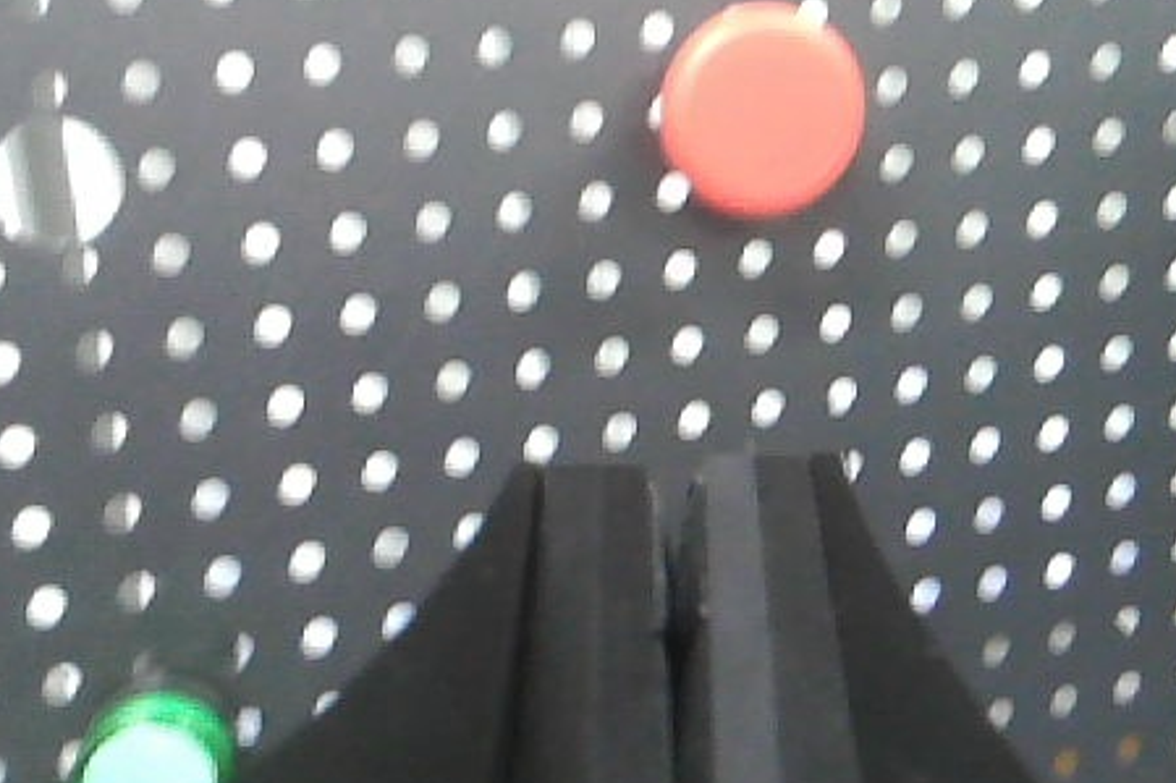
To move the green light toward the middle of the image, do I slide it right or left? right
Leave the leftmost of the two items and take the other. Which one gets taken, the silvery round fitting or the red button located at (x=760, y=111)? the red button
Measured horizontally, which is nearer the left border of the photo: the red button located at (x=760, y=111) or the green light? the green light
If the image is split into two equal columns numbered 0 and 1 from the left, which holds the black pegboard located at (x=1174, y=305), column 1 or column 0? column 1
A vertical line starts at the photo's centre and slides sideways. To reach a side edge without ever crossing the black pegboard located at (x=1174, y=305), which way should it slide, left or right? left
